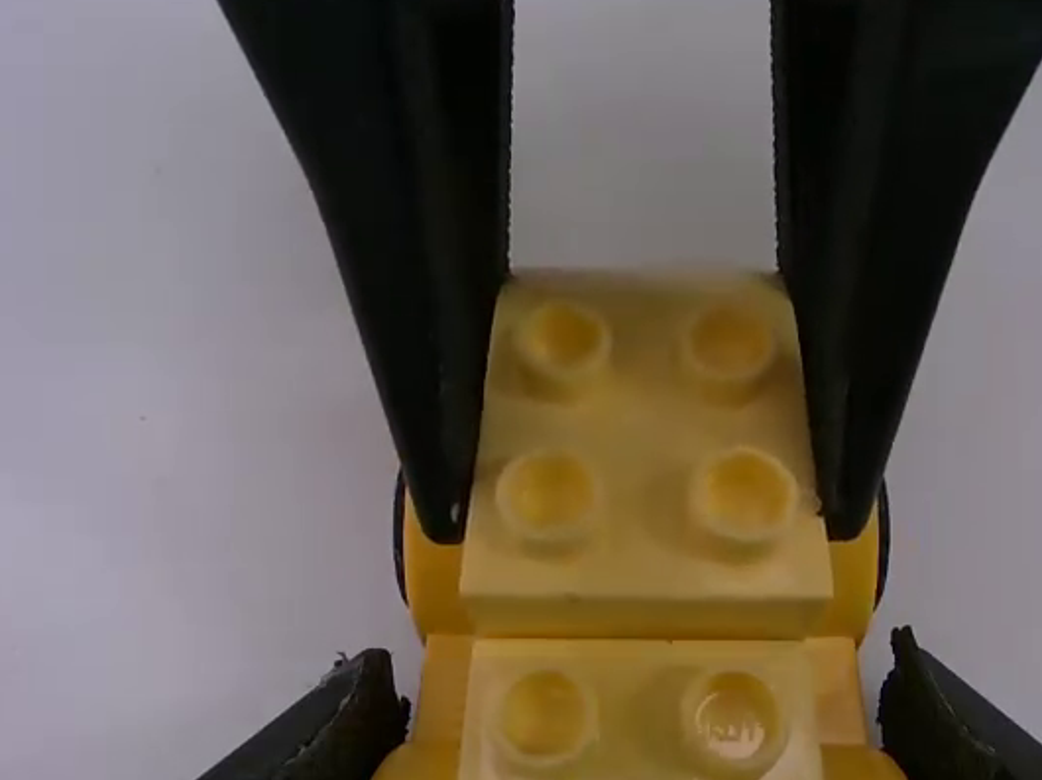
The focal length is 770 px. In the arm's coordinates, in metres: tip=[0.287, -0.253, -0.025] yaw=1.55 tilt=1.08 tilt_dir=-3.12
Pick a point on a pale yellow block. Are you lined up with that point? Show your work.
Pale yellow block: pixel (645, 441)
Spot straight below the gripper: (630, 696)
Error right in the image ~ 0.004 m
Error up in the image ~ 0.015 m
Image right, in the arm's axes = (cos(yaw), sin(yaw)) = (cos(1.55), sin(1.55)) = (0.021, 1.000)
Image up, in the arm's axes = (-sin(yaw), cos(yaw)) = (-1.000, 0.021)
Move = error right * image right + error up * image up = 0.004 * (0.021, 1.000) + 0.015 * (-1.000, 0.021) = (-0.015, 0.004) m
New position = tip + move = (0.287, -0.253) + (-0.015, 0.004) = (0.272, -0.249) m
Length of the move = sqrt((-0.015)**2 + 0.004**2) = 0.016 m
Lined up (within 0.02 m)? 0.016 < 0.02, so yes
